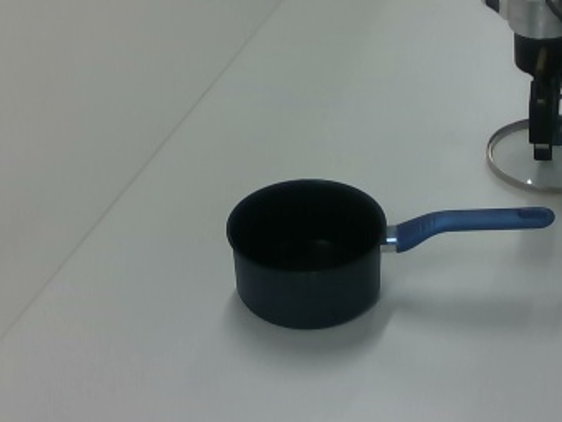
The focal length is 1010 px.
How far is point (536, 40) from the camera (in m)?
1.170
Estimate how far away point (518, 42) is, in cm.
117.9
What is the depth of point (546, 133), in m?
1.203
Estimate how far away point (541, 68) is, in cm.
117.5
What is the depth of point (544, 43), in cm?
117.5
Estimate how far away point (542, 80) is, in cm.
118.4
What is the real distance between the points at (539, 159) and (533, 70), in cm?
12.0
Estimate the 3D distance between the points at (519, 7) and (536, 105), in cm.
11.6
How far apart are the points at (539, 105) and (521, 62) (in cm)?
5.8
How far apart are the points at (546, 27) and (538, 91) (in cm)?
8.9
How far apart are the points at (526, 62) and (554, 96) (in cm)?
6.0
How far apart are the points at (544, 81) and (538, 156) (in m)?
0.100
